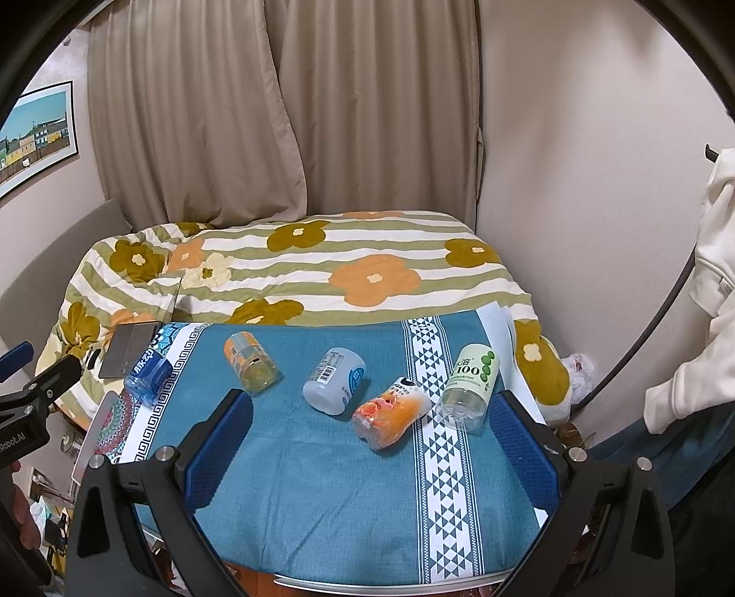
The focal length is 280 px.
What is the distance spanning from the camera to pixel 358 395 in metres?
0.38

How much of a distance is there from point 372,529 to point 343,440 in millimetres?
122

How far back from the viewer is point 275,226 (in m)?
1.23

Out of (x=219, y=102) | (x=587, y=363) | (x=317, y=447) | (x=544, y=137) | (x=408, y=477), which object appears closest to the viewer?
(x=408, y=477)

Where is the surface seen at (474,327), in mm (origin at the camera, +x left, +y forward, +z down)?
(-185, 472, 25)

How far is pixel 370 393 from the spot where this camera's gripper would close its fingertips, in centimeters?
26.6

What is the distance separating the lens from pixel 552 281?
82.9 centimetres

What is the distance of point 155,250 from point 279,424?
4.333 feet

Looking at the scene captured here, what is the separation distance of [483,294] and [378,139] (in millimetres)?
946

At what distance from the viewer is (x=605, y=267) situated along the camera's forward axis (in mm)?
564

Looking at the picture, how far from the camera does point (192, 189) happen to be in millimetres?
1250

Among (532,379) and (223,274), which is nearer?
(532,379)

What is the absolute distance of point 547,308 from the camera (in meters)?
0.87

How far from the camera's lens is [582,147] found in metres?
0.54

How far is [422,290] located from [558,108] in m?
0.80

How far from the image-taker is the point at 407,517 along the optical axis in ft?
0.82

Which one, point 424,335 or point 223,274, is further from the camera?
point 223,274

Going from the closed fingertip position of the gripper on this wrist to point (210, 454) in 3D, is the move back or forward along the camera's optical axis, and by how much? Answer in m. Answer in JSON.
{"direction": "back", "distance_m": 0.058}

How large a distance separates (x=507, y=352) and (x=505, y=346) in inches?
0.81

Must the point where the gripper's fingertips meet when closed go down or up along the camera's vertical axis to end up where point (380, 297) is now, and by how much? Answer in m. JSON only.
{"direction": "up", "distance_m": 0.081}

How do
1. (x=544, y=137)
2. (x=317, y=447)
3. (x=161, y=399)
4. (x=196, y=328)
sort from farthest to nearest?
(x=544, y=137)
(x=196, y=328)
(x=161, y=399)
(x=317, y=447)

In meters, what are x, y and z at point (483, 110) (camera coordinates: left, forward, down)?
(-0.560, 1.027, -0.985)

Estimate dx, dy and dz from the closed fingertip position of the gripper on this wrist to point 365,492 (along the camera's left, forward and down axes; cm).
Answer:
(0.5, 14.7, 16.8)

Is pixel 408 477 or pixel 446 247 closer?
pixel 408 477

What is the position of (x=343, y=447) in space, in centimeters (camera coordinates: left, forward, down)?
(3.1, 32.3, 16.7)

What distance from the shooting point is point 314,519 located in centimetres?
25.0

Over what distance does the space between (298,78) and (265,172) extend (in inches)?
20.09
